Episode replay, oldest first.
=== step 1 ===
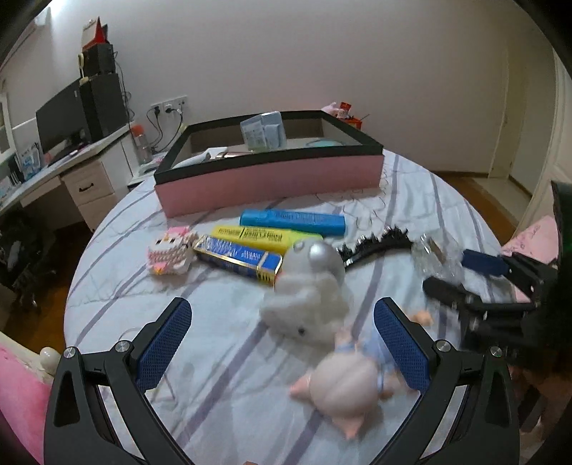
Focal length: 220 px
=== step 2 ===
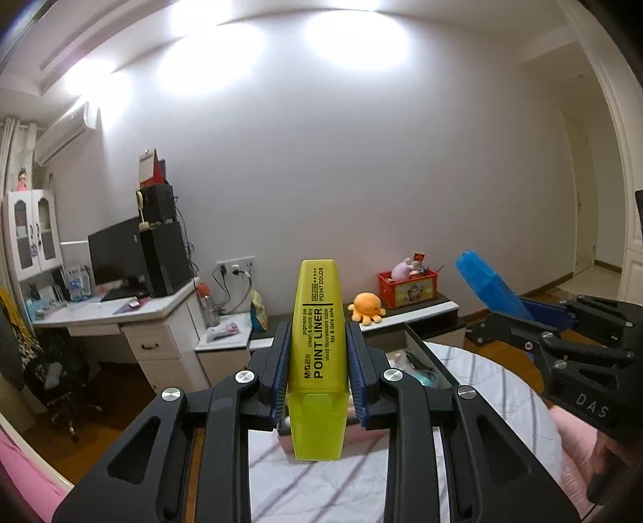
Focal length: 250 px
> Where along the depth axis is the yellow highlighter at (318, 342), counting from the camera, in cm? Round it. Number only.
11
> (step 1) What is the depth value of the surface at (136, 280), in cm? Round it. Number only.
17
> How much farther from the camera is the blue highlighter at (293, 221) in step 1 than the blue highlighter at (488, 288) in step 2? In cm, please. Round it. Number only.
7
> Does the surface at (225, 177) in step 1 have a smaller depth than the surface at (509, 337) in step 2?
No
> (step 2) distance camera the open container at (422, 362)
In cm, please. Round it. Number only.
42
